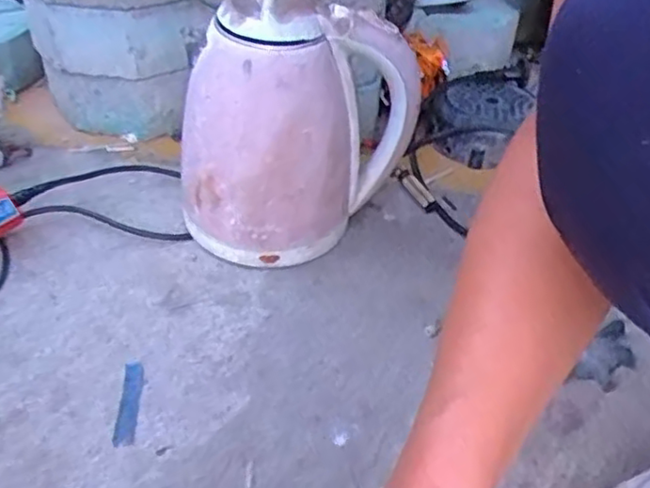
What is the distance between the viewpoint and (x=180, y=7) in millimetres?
698

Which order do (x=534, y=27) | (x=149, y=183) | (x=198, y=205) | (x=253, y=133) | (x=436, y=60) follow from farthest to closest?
(x=534, y=27) > (x=436, y=60) > (x=149, y=183) > (x=198, y=205) > (x=253, y=133)

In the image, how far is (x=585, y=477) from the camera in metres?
0.463

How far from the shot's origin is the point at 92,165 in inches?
28.98

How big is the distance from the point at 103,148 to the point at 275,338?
33.3 cm

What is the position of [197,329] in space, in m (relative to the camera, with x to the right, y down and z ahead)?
(-0.105, 0.070, 0.550)

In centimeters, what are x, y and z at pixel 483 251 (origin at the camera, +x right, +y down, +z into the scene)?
(7.9, 0.4, 33.1)

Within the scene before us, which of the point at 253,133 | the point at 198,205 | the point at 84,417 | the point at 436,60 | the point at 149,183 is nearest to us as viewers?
the point at 84,417

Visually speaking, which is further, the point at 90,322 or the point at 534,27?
the point at 534,27

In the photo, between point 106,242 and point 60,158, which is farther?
point 60,158

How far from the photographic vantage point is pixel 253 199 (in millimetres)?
561

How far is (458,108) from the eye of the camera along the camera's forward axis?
2.536ft

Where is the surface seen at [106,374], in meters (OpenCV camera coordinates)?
(-0.166, 0.099, 0.509)

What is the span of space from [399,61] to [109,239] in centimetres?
30.7

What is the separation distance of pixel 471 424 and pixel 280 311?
306mm

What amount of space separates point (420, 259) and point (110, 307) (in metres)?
0.283

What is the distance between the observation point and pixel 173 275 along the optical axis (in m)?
0.597

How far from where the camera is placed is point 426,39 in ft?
2.793

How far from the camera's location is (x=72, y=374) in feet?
1.660

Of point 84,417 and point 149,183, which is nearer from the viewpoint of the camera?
point 84,417

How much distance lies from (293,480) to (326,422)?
2.08 inches

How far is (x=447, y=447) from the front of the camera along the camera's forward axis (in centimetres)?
27.5

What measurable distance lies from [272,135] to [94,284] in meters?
0.204
